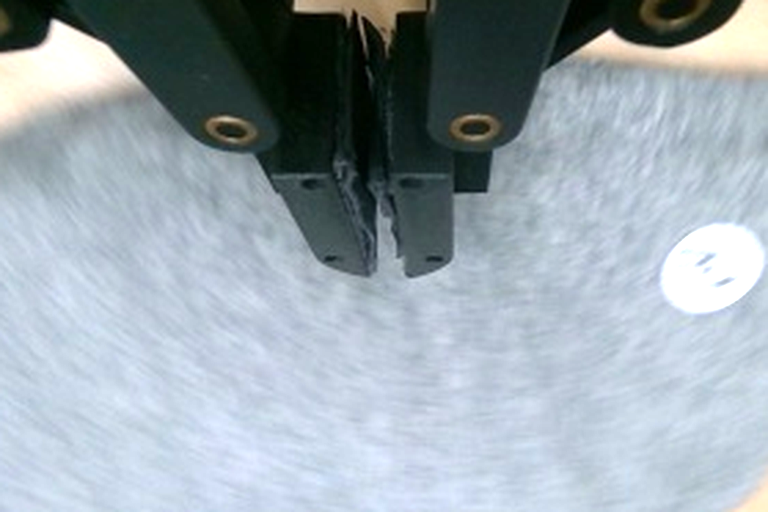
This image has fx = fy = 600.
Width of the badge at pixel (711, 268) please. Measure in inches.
0.8
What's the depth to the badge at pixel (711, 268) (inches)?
4.8
